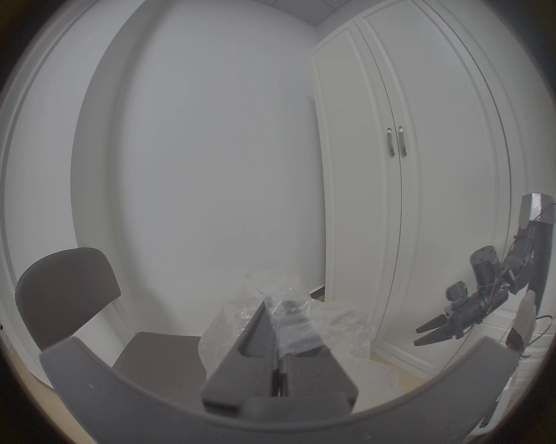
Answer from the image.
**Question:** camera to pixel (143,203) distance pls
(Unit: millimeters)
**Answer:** It's roughly 524 mm from the lens.

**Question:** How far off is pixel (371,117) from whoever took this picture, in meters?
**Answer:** About 0.466 m from the camera.

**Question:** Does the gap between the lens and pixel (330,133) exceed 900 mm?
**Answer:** No.

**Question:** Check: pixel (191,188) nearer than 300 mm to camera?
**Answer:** No.

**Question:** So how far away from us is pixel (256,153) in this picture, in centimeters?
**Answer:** About 78.0 cm.

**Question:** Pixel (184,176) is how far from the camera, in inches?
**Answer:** Its depth is about 24.0 in.

